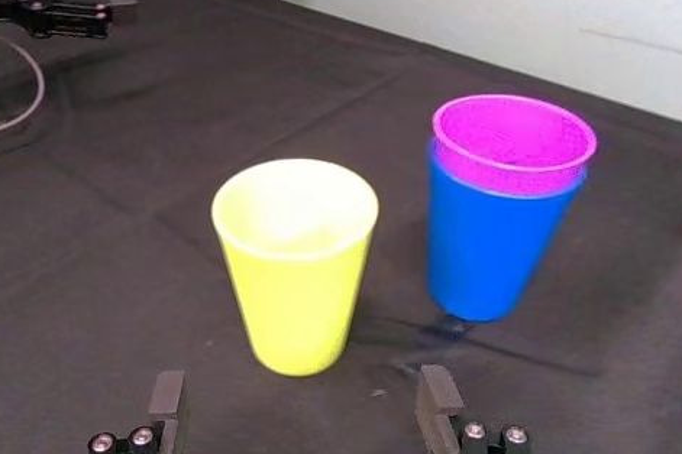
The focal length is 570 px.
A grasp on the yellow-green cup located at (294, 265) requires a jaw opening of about 5.7 cm.
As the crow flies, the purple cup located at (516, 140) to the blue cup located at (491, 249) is 6.1 cm.
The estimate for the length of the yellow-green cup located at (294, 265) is 9.5 cm.
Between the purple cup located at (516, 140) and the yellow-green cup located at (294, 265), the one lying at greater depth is the purple cup.
